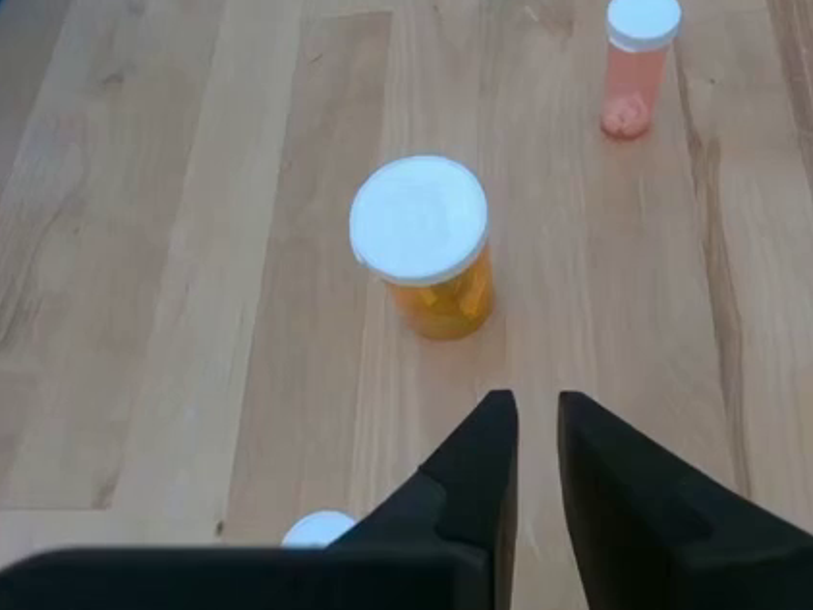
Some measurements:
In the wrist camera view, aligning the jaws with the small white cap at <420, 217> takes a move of 3.0 centimetres to the left and 1.6 centimetres up.
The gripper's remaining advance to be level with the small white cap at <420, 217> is 9.9 centimetres.
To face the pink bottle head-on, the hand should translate 4.8 centimetres to the right and 8.0 centimetres up.
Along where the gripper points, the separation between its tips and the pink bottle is 15.4 centimetres.
